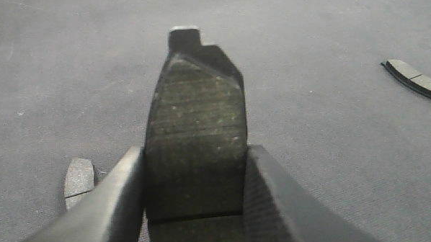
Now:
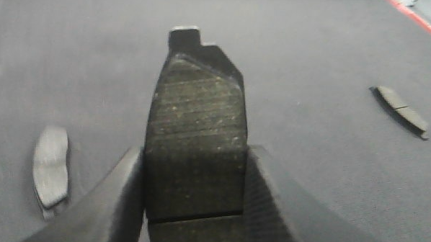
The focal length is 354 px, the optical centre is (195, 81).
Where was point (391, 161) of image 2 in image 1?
[414, 132]
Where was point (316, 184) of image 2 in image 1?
[342, 167]
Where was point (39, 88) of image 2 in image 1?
[59, 123]
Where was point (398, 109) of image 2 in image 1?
[413, 78]
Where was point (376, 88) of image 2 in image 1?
[388, 63]
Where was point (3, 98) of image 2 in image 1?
[28, 138]
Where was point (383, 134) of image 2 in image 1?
[401, 106]
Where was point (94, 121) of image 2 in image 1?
[115, 145]
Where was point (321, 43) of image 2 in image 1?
[324, 28]
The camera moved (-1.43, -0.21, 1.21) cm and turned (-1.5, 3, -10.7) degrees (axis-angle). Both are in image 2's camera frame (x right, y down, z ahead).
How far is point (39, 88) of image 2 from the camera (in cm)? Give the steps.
Match in image 1: (59, 123)
Lens distortion: small
Corrected for the turn = (59, 123) rotated by (1.5, -3, 10.7) degrees = (33, 86)
Parallax in x = 33 - 39 = -6 px, too small to triangulate
Depth: about 47.7 cm
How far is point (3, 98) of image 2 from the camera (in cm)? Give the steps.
Match in image 1: (28, 138)
Lens distortion: small
Corrected for the turn = (28, 138) rotated by (1.5, -3, 10.7) degrees = (-2, 96)
Parallax in x = -2 - 3 = -5 px, too small to triangulate
Depth: about 45.4 cm
